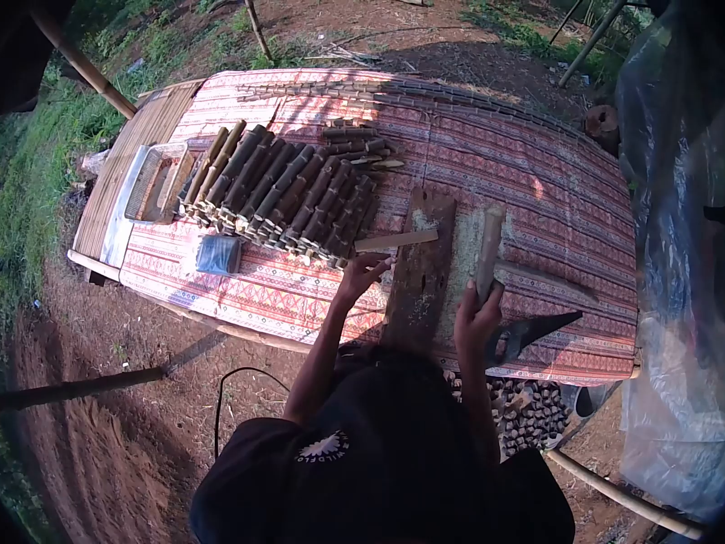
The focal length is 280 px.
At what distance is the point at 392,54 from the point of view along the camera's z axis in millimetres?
2014

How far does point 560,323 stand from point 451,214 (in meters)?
0.464

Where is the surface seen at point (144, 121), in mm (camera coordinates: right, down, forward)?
(-1030, -715, 862)

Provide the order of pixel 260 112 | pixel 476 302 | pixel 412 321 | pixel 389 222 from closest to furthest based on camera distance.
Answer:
pixel 476 302 < pixel 412 321 < pixel 389 222 < pixel 260 112

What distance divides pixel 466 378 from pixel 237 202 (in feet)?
1.786

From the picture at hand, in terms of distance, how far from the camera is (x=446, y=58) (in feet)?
6.728

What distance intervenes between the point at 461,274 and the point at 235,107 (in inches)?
37.67

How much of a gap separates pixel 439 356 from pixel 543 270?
393 millimetres

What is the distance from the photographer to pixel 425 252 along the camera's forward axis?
0.675 m

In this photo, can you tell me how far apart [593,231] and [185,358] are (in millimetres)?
2175

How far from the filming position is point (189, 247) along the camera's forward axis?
712 millimetres

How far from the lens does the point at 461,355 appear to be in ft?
1.385

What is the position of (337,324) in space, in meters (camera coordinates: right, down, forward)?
(-0.048, 0.099, 0.518)

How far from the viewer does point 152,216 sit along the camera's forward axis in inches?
29.85

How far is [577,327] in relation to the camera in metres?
0.651

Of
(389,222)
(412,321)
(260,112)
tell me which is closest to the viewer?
(412,321)

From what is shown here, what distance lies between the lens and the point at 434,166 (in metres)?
0.735

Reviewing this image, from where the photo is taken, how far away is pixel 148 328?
4.930 feet

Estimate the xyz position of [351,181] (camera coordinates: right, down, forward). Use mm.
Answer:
(-25, -213, 629)

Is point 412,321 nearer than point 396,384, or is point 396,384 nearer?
point 396,384

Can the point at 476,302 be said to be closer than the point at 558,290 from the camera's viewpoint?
Yes

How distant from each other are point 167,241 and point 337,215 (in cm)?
58.8

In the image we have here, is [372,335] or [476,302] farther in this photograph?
[372,335]
